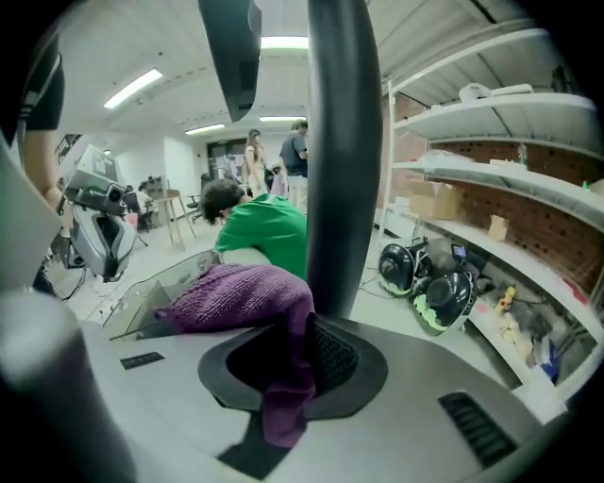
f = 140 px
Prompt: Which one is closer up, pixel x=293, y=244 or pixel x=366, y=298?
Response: Pixel x=293, y=244

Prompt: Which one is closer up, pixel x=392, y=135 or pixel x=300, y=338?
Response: Pixel x=300, y=338

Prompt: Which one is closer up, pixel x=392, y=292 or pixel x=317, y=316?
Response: Pixel x=317, y=316

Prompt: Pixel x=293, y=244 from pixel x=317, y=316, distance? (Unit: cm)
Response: Approximately 54.0 cm

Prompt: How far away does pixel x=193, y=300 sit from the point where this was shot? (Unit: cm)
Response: Approximately 8.3 cm

